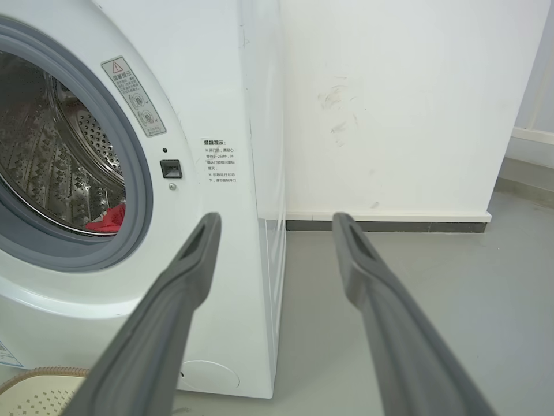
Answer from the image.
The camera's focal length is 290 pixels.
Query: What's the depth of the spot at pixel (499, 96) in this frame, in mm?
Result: It's 766 mm away.
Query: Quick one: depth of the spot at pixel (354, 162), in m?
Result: It's roughly 0.910 m from the lens.
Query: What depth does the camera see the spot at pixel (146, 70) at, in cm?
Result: About 27.2 cm.
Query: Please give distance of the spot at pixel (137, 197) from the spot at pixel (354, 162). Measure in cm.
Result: ~71.0 cm
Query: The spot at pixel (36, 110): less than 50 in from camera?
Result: Yes.
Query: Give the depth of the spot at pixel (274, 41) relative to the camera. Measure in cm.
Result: Around 48.5 cm.
